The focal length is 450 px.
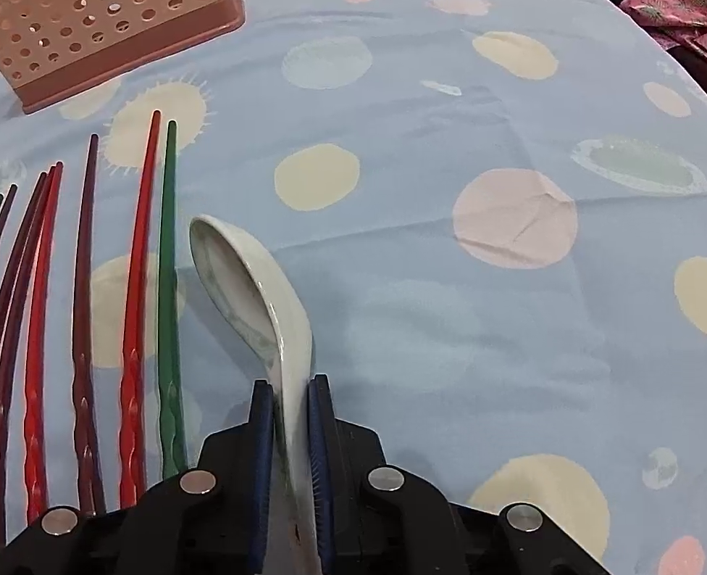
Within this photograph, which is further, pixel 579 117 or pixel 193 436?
pixel 579 117

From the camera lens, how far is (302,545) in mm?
105

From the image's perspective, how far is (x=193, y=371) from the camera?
5.58 inches

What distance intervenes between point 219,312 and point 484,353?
9.0 cm

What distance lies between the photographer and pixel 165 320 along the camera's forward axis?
0.15 metres

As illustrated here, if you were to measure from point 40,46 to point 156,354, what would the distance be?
244mm

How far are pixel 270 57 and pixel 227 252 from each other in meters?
0.14

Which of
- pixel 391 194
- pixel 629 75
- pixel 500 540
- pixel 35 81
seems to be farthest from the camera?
pixel 35 81

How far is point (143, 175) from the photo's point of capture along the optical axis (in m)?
0.19

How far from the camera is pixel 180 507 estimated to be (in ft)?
0.22

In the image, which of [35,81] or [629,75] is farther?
[35,81]

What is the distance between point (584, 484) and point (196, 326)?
0.14 metres

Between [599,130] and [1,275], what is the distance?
299 millimetres

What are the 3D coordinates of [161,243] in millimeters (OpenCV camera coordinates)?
(-77, -18, 170)

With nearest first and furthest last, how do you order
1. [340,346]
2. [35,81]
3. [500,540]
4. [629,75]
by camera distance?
[500,540] < [340,346] < [629,75] < [35,81]

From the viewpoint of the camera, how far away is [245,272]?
0.467 feet

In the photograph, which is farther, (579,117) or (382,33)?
(382,33)

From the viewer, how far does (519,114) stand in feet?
0.60

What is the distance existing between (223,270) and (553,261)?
0.11 m

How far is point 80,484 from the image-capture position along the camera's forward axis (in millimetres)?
122

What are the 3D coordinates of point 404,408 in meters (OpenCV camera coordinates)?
(0.016, 0.036, 0.129)

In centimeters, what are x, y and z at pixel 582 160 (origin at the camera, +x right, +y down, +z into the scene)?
(9.9, -5.3, 16.8)

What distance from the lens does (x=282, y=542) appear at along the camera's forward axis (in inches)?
4.40
